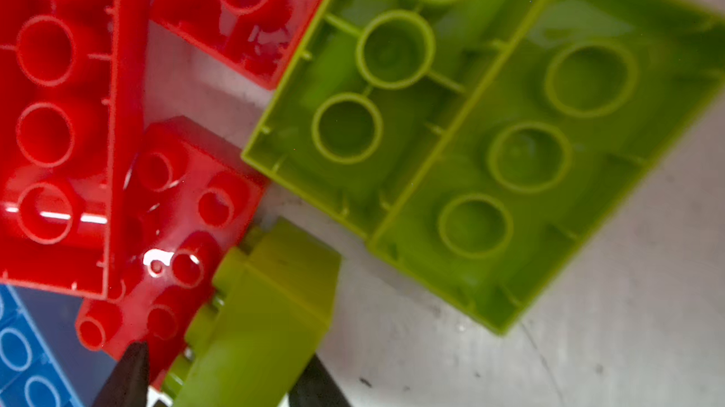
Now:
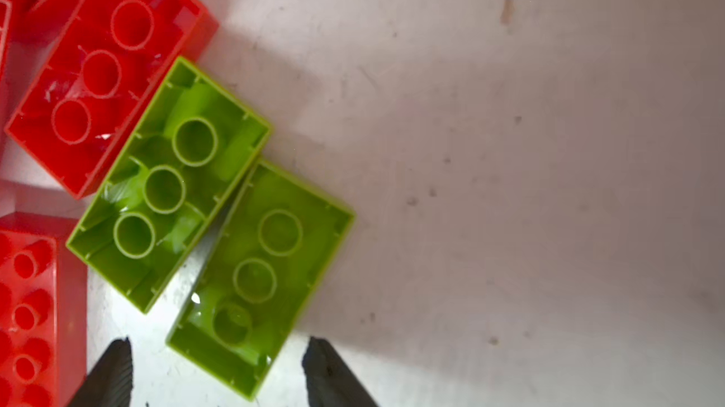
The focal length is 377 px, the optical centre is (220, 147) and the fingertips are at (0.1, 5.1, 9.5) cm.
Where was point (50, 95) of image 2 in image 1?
out of view
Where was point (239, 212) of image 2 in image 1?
[518, 52]
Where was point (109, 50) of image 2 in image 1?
out of view
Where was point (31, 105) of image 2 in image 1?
out of view
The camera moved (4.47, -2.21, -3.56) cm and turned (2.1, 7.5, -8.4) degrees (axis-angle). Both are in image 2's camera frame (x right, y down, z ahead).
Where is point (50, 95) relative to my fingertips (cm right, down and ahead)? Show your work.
In image 1: out of view, so can't triangulate
Estimated depth ≈ 12.0 cm
Right of the camera = (x - centre x) × depth / focal length = (50 - 220) × 12.0 / 377 = -5.4 cm
Down from the camera = (y - centre y) × depth / focal length = (95 - 147) × 12.0 / 377 = -1.7 cm
Offset = (right, down, depth) - fingertips = (-5.4, -1.7, 12.0) - (0.1, 5.1, 9.5) = (-5.5, -6.8, 2.5) cm
Between the fingers? no
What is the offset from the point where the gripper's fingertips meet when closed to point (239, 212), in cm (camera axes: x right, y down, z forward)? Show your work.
In image 1: (518, 52)
Lens distortion: small
Without the rotation = (518, 52) rotated by (-2.1, -7.5, 8.4) degrees = (452, 111)
Parallax in x = 452 - 239 = 213 px
Pixels from centre = 452 - 220 = 232 px
Depth = (focal length × move right - pixels from centre × move ahead) / parallax = (377 × 4.47 - 232 × (-3.56)) / 213 = (1685.19 - (-825.92)) / 213 = 2511.11 / 213 = 11.8 cm
Right of the camera = (x - centre x) × depth / focal length = (239 - 220) × 11.8 / 377 = 0.6 cm
Down from the camera = (y - centre y) × depth / focal length = (212 - 147) × 11.8 / 377 = 2.0 cm
Offset = (right, down, depth) - fingertips = (0.6, 2.0, 11.8) - (0.1, 5.1, 9.5) = (0.5, -3.1, 2.3) cm
Between the fingers? no
